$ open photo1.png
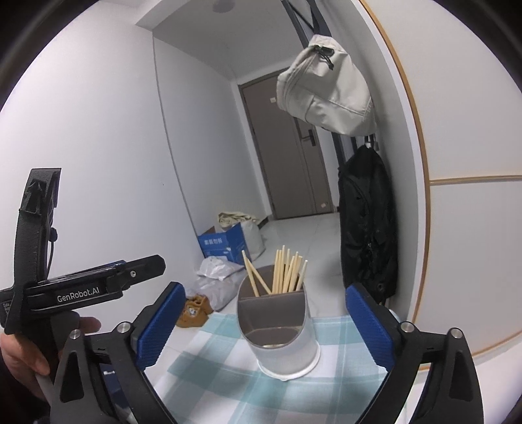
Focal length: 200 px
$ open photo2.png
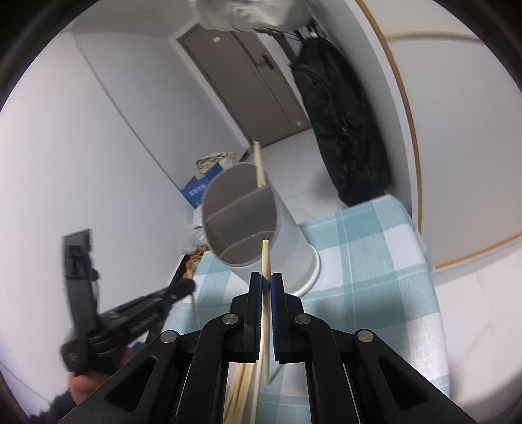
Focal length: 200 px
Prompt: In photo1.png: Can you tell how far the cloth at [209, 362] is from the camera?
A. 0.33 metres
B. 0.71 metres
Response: A. 0.33 metres

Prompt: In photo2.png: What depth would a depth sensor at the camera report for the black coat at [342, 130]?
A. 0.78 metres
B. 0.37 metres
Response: B. 0.37 metres

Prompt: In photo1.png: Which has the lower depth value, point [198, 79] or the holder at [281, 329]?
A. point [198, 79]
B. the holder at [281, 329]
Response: B. the holder at [281, 329]

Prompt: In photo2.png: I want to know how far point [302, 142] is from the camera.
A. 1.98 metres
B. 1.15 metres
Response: A. 1.98 metres

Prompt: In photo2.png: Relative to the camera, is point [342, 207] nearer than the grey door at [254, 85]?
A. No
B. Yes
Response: B. Yes

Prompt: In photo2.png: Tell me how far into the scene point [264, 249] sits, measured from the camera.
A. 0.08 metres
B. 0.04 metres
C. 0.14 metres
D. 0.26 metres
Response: C. 0.14 metres

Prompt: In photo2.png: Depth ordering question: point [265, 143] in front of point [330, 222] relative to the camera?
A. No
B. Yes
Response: A. No

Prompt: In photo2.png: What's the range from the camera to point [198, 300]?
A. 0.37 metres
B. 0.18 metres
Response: A. 0.37 metres

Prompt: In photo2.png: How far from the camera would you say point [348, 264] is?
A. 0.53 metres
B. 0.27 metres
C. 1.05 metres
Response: B. 0.27 metres

